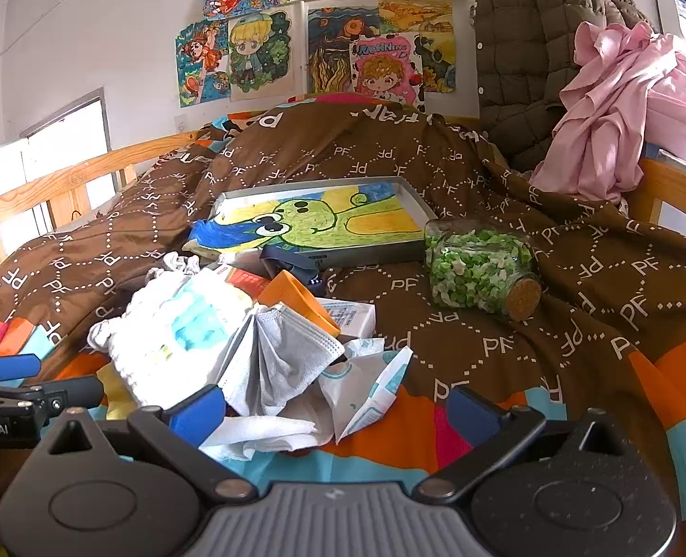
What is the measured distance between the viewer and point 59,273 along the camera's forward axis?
1.143 ft

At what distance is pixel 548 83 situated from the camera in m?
0.575

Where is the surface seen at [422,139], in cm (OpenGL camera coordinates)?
(17.6, 30.8, -71.1)

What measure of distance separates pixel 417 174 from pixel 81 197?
76.5cm

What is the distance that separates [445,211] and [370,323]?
0.996 feet

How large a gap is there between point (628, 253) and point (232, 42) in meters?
1.420

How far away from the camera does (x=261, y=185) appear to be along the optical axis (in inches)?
26.95

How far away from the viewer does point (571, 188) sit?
0.452 meters

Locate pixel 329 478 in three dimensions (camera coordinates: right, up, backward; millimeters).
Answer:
(-8, -124, -191)

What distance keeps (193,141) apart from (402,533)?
1280 millimetres

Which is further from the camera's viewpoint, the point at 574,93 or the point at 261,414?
the point at 574,93

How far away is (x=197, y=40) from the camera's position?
42.88 inches

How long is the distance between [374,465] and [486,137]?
86.3 cm

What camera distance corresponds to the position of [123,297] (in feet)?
1.221

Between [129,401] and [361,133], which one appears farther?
[361,133]

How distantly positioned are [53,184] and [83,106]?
1.280m

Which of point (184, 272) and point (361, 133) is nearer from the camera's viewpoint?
point (184, 272)

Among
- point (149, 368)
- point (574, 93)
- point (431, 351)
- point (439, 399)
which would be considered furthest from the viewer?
point (574, 93)

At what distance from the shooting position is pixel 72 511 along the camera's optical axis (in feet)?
0.112

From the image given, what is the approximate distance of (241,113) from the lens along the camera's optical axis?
1.135 meters

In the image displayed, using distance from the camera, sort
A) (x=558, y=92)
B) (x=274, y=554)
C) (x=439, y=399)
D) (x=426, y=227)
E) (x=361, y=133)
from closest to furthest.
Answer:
(x=274, y=554) < (x=439, y=399) < (x=426, y=227) < (x=558, y=92) < (x=361, y=133)

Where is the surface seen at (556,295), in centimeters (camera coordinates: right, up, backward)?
(23.0, -1.4, -32.3)

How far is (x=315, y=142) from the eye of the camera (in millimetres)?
748
